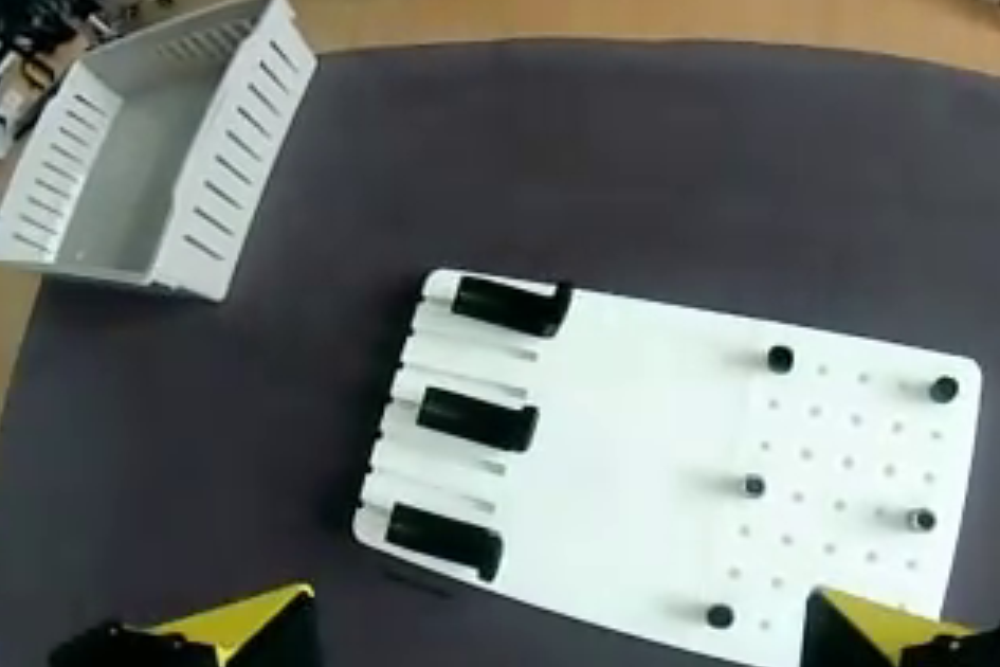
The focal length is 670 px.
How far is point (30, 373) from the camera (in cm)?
49.8
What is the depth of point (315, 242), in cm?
41.9
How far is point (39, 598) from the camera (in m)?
0.419
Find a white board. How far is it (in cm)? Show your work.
Pixel: (630, 522)
Edge pixels: (637, 633), (696, 311)
Apparent span = sqrt((696 - 637)^2 + (633 - 311)^2) = 327 px
Real span: about 15.6 cm
Depth = focal length * real span / apparent span = 670 * 15.6 / 327 = 32.0 cm
